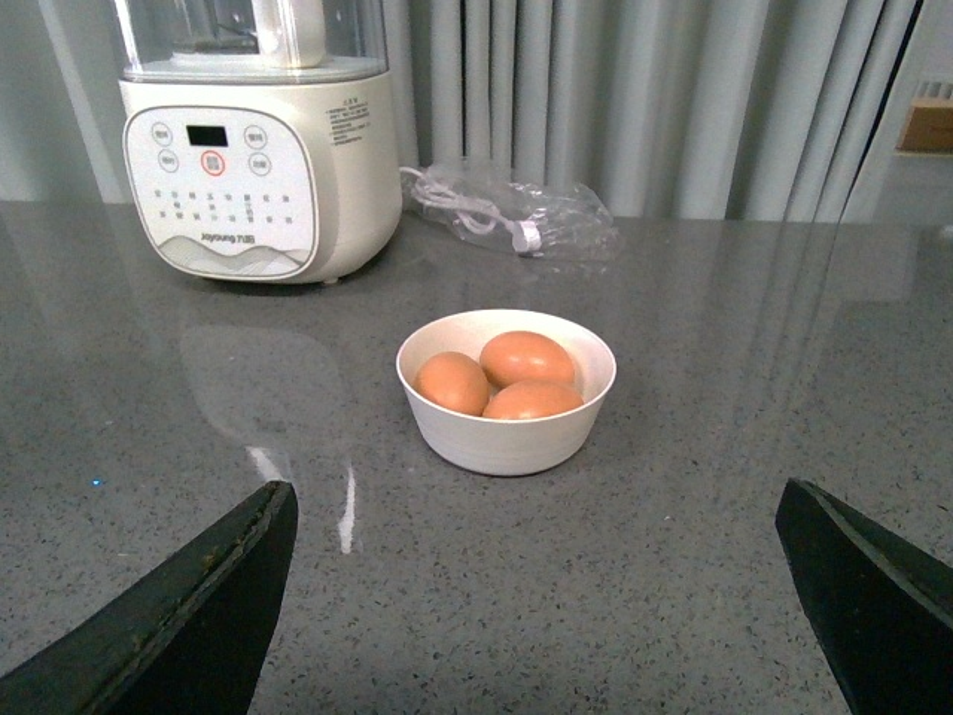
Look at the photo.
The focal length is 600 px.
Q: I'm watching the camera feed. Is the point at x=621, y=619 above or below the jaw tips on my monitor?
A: Below.
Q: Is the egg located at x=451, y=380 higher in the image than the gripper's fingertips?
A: Yes.
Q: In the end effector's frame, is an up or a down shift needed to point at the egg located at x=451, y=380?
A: Down.
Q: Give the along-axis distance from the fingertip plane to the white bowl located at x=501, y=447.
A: 0.154 meters.
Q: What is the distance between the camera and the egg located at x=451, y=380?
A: 0.316 meters.
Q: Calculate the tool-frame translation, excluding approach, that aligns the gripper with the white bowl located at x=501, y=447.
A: Right: 0.003 meters / down: 0.109 meters.
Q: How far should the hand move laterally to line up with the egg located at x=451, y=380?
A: Left: 0.022 meters.
